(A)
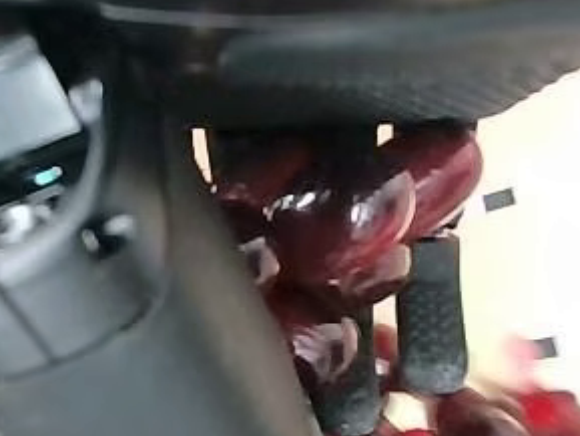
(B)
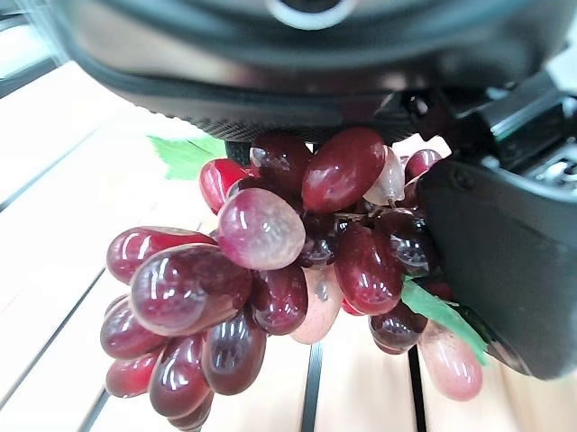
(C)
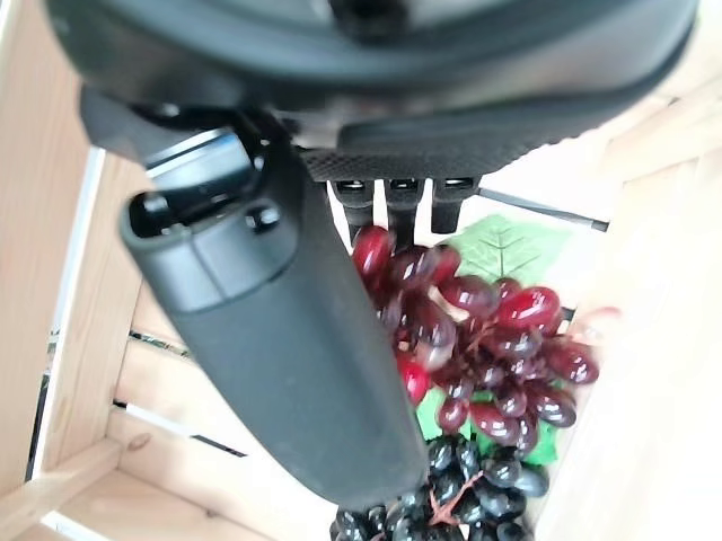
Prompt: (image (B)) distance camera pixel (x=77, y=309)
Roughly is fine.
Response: 0.22 m

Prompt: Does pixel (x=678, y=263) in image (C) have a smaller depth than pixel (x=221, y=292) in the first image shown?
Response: no

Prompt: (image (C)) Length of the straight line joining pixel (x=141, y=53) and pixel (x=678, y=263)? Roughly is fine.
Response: 0.24 m

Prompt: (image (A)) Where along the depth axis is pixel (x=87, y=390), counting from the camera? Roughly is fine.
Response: 0.05 m

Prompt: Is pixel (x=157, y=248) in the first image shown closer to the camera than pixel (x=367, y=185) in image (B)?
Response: yes

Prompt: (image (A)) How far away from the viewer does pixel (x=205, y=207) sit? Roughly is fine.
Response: 0.06 m

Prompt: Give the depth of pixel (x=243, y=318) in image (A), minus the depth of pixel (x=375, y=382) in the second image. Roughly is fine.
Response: -0.10 m

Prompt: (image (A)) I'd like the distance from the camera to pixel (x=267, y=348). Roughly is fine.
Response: 0.07 m

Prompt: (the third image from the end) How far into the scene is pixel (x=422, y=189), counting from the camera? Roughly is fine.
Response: 0.10 m

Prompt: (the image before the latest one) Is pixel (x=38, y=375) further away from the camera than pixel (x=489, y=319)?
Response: yes

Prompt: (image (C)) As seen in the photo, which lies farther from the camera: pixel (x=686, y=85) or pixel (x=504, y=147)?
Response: pixel (x=686, y=85)

